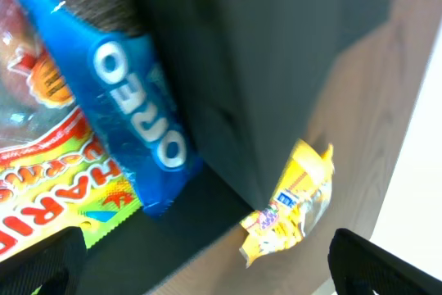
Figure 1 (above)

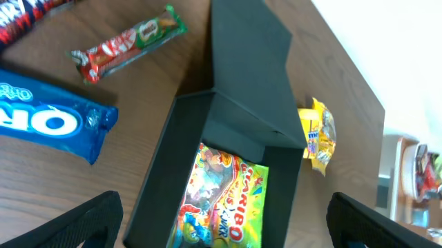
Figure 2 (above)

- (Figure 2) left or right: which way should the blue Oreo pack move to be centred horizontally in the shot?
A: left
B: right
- B
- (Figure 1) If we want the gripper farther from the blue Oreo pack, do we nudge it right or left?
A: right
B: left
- A
